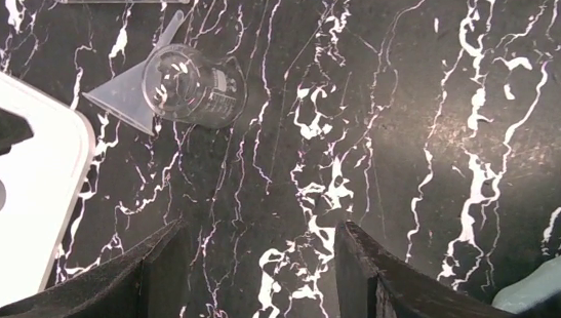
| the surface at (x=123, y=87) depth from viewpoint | 39.7cm. |
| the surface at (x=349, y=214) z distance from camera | 33.9cm. |
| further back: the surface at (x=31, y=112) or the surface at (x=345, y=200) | The surface at (x=31, y=112). |
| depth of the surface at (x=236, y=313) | 36.7cm. |
